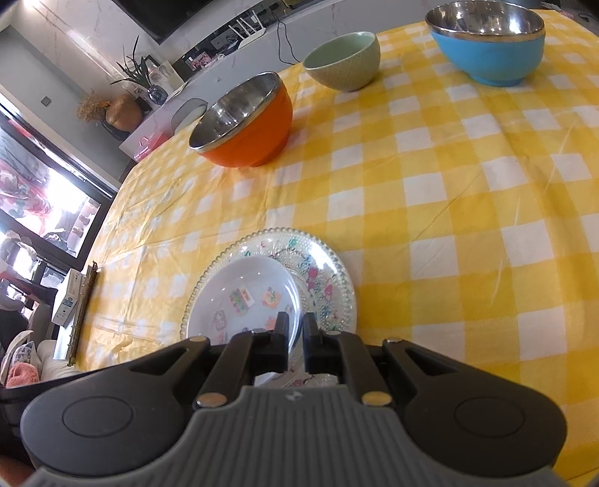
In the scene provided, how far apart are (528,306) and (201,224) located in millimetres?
328

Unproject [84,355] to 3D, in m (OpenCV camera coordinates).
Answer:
(-0.380, 0.187, 0.374)

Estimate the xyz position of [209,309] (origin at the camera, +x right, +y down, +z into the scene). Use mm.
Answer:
(-61, 41, 191)

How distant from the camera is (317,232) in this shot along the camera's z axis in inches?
8.78

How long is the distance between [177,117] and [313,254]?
155.7 centimetres

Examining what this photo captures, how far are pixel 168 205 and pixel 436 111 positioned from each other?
0.392 m

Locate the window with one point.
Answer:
(49,210)

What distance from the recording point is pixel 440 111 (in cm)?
21.1

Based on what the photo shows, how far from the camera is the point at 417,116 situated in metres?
0.224

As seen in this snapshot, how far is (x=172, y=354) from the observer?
7.7 cm

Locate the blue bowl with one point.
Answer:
[487,45]

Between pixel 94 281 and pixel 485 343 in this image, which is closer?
pixel 485 343

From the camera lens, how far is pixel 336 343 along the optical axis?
0.302ft

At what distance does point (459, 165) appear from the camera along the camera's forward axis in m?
0.178

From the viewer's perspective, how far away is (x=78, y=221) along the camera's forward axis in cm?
234.7

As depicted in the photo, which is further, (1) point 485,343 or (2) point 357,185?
(2) point 357,185

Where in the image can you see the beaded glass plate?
[330, 270]

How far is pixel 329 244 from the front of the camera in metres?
0.210

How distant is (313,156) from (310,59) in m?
0.152

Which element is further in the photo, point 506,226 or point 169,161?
point 169,161
